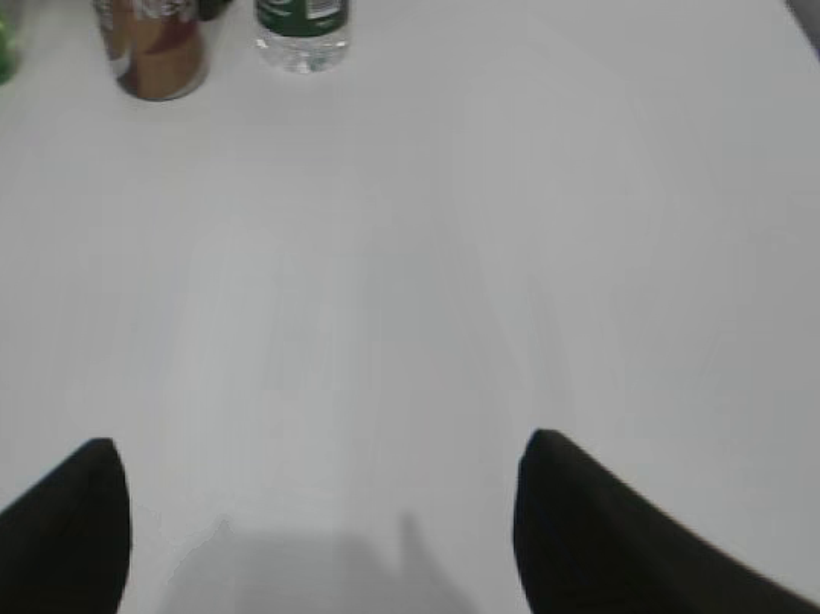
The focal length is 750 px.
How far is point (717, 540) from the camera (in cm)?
23.5
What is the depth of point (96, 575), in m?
0.105
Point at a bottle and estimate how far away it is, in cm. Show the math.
Pixel: (304, 34)
Edge pixels: (258, 36), (348, 36)
Size in pixels = 348 - 258 = 90 px
True size ≈ 4.4 cm
Distance = focal length * true size / size in pixels = 750 * 4.4 / 90 = 36.7 cm
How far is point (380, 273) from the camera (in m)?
0.302
